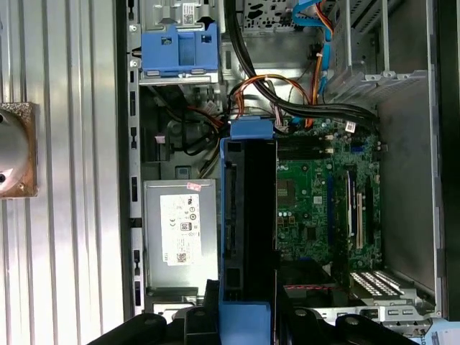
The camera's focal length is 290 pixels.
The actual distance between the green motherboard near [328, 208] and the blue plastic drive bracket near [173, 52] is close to 32 centimeters.
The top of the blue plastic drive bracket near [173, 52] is 17 centimeters above the table.
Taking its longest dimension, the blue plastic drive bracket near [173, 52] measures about 8 centimeters.
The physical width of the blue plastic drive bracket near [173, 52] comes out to 4 centimeters.
